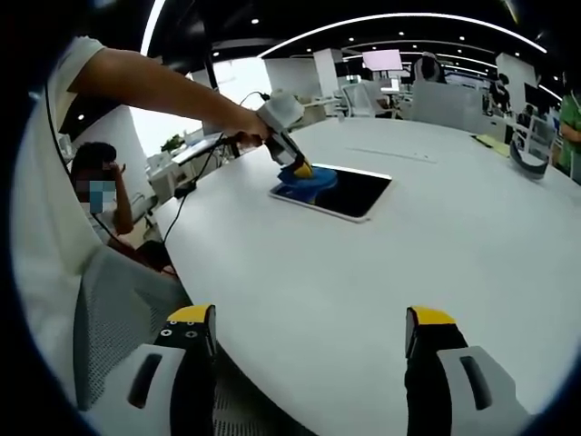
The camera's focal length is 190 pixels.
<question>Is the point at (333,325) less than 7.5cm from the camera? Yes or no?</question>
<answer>no</answer>
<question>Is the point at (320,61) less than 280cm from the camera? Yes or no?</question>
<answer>no</answer>
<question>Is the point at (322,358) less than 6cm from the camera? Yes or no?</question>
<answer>no</answer>
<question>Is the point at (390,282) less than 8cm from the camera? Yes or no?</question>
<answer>no</answer>
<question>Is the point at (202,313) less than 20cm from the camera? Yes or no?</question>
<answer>yes</answer>
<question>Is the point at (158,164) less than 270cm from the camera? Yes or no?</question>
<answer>yes</answer>
